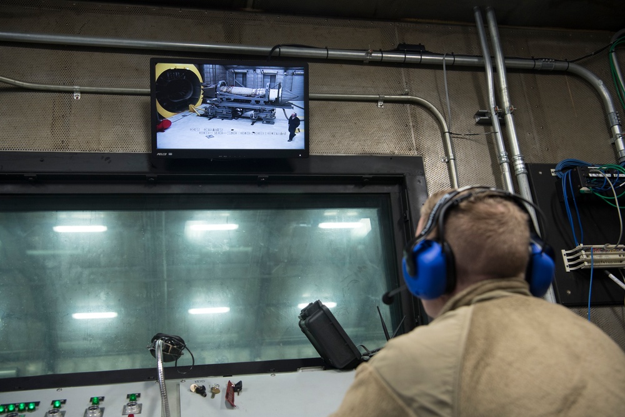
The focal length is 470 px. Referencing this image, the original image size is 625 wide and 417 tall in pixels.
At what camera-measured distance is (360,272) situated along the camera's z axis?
8.58 feet

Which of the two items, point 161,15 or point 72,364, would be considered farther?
point 161,15

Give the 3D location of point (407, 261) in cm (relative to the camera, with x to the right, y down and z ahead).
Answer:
(22, 12, 110)

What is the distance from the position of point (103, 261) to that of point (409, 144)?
5.98ft

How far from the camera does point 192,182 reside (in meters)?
2.58

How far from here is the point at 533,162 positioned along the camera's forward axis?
286 cm

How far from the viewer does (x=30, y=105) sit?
8.32 ft

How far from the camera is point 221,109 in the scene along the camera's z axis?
2475 millimetres

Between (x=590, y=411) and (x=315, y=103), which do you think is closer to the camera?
(x=590, y=411)

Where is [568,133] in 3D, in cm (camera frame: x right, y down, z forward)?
(161, -47, 298)

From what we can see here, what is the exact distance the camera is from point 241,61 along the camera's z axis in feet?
8.00

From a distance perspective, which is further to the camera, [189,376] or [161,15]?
[161,15]

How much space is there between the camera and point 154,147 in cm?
240

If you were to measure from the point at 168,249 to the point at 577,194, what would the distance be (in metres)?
2.32

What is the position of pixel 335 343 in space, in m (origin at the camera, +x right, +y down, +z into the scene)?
(0.11, 0.63, 2.22)

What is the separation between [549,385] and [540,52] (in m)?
2.98

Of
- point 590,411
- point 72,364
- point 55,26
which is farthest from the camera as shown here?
point 55,26

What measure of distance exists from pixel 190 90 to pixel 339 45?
105cm

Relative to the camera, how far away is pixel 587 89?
311cm

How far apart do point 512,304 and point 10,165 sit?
8.04 feet

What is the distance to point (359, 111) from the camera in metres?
2.84

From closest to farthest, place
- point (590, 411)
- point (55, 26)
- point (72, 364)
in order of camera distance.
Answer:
point (590, 411), point (72, 364), point (55, 26)

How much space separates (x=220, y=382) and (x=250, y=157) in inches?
43.8
